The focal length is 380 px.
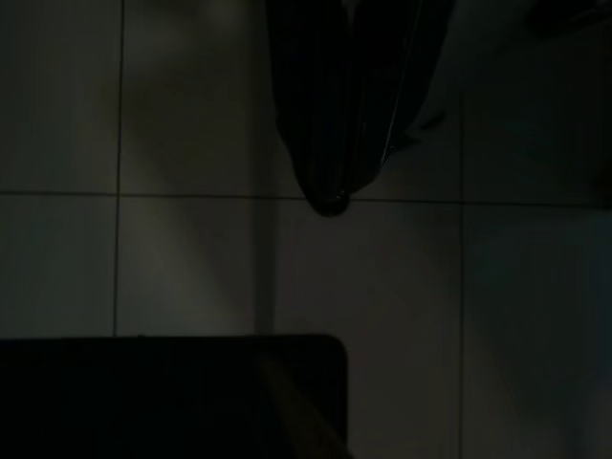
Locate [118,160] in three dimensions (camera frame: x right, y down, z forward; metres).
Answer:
(-0.318, -0.128, 0.634)

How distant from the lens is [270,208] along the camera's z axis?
2.085ft

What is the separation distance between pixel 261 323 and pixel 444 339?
321mm

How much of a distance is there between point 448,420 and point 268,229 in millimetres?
461

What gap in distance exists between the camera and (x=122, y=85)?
0.63m

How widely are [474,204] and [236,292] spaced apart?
44.3 centimetres

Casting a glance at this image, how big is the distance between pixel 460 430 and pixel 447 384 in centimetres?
8.8

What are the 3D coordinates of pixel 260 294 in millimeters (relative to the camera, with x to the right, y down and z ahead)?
(-77, 96, 632)

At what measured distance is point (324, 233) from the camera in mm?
639

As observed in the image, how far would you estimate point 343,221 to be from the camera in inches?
25.22

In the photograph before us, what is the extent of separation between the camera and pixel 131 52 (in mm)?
627

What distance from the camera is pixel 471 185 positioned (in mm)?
668

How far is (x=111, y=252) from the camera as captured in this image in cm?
62.2

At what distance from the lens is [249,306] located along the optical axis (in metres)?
0.63

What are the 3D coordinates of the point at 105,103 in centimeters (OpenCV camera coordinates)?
(-33.6, -22.2, 62.7)

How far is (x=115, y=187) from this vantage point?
62.9 centimetres

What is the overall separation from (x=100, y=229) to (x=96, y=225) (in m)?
0.01

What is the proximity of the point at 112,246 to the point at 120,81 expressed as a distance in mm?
275
